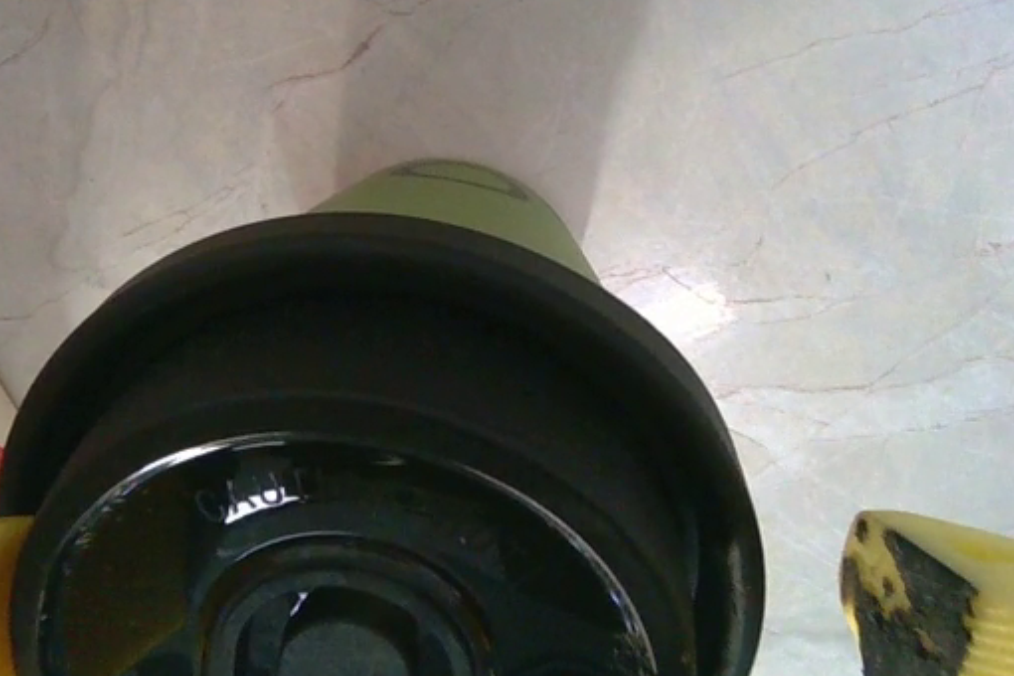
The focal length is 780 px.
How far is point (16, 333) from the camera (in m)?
0.204
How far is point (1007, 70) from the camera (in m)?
0.173
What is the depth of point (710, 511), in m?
0.089
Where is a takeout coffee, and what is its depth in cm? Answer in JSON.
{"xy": [412, 374], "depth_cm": 7.6}
